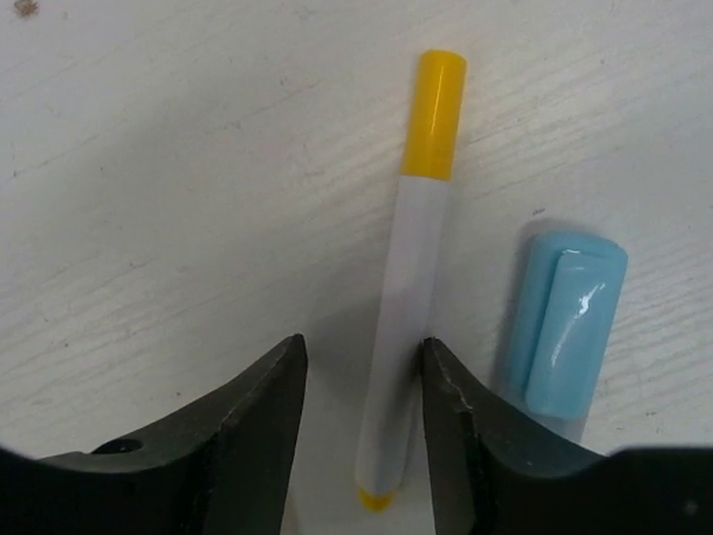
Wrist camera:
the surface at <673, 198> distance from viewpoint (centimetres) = 13.4
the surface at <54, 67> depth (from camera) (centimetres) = 15.3
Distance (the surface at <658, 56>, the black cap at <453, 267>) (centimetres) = not in frame
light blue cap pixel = <564, 320>
